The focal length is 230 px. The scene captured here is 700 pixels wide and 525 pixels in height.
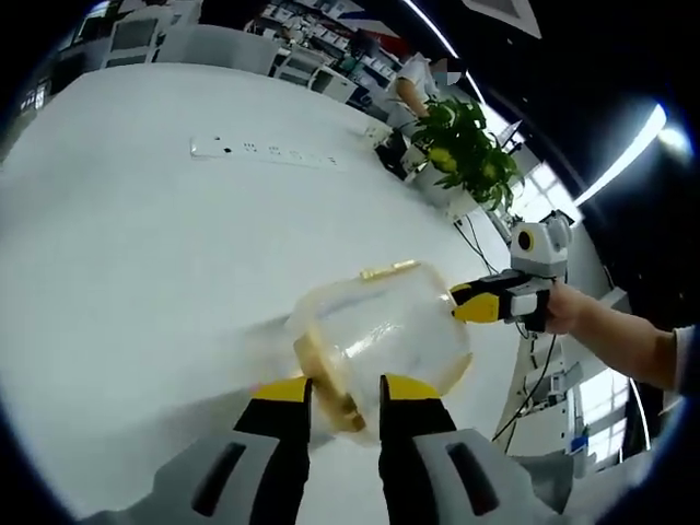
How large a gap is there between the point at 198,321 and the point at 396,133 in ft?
2.499

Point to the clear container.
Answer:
(383,334)

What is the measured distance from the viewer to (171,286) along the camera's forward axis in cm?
14.4

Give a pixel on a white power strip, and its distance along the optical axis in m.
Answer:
[263, 153], 0.300 m

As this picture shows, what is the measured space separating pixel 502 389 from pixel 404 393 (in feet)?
1.484

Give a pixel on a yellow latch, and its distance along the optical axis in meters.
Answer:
(328, 382), 0.110 meters

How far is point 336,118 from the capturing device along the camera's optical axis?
613 millimetres

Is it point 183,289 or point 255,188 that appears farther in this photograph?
point 255,188

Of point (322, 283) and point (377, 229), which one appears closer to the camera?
point (322, 283)

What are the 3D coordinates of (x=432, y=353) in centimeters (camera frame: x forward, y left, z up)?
(17.3, -7.1, -6.8)

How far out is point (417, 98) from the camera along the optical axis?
3.214ft

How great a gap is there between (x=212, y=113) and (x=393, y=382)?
1.508 ft

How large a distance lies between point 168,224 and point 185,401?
15.3cm

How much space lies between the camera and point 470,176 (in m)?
0.525

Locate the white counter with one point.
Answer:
(142, 253)

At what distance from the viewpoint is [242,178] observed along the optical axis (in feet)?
0.820

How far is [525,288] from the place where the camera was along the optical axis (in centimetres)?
19.3

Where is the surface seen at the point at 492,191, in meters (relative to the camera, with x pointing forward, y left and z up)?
(0.537, -0.419, 0.226)

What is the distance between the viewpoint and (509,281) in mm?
236

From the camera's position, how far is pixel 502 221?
2890 mm

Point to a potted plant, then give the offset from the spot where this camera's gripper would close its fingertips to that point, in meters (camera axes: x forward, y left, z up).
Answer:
[466,148], offset (0.360, -0.317, 0.372)
